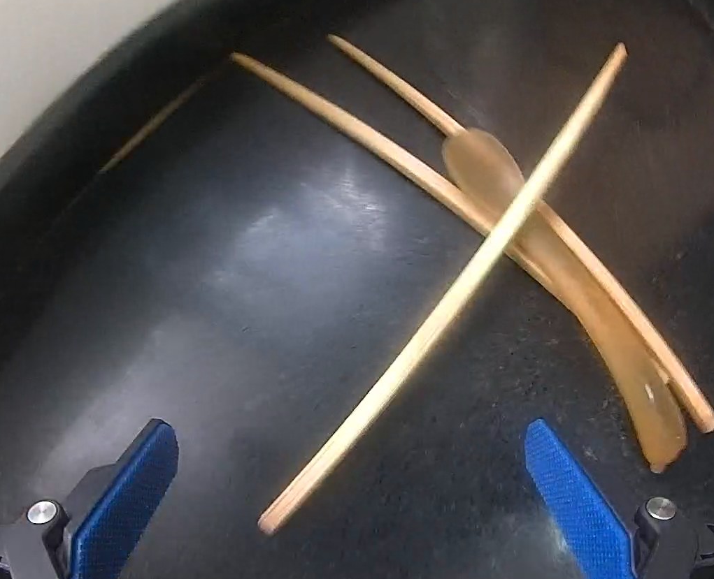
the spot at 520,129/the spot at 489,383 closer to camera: The spot at 489,383
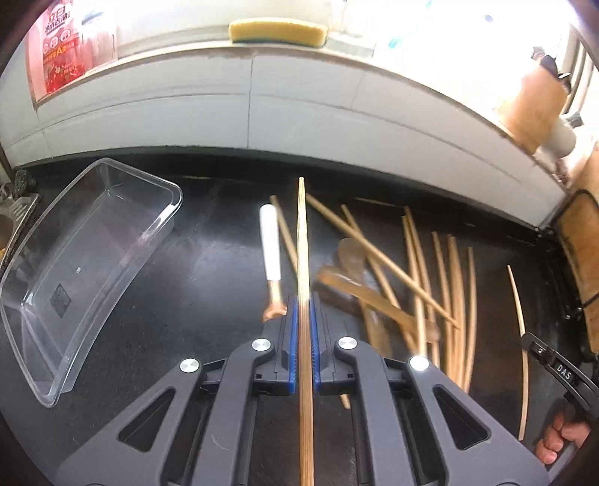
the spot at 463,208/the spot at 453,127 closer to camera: The spot at 453,127
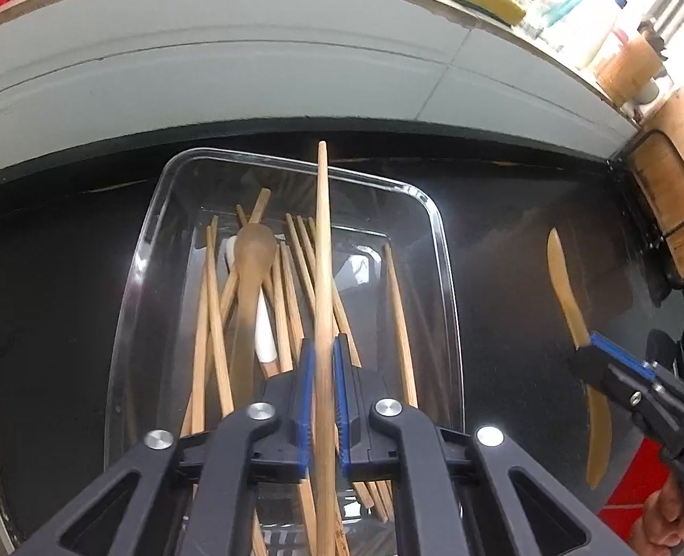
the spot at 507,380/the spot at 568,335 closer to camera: The spot at 507,380
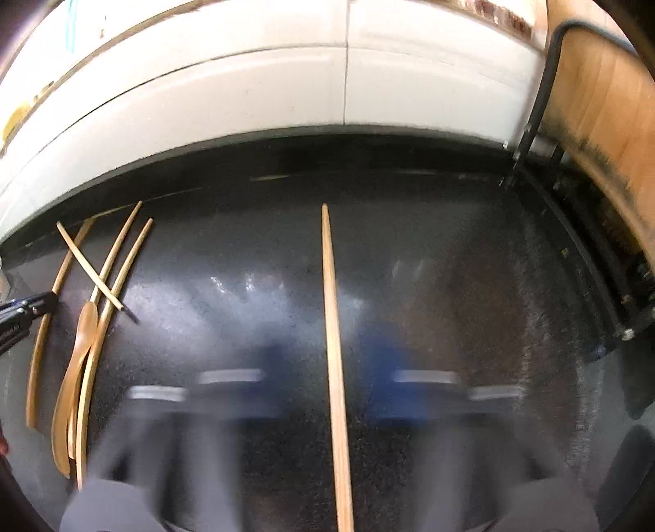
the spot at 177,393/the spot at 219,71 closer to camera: The spot at 177,393
